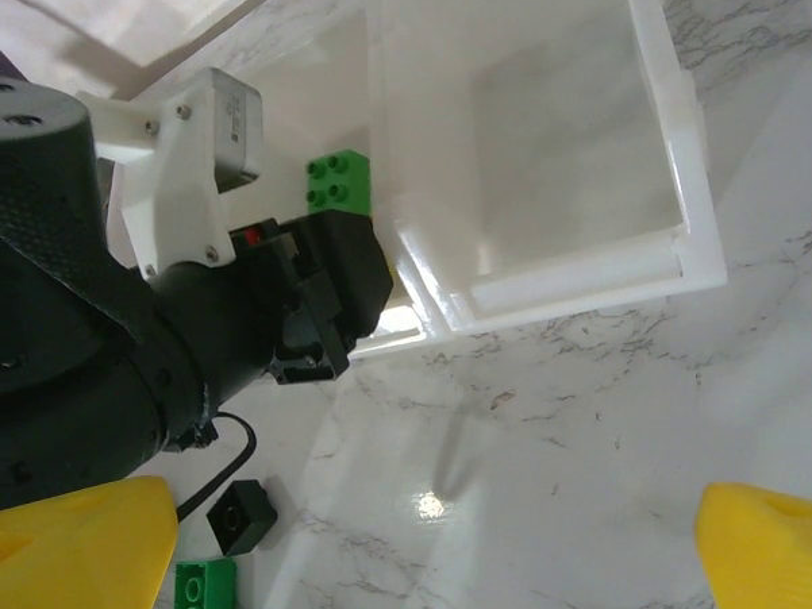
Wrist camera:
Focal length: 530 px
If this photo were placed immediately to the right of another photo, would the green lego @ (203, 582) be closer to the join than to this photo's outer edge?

yes

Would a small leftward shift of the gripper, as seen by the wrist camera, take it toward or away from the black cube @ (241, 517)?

toward

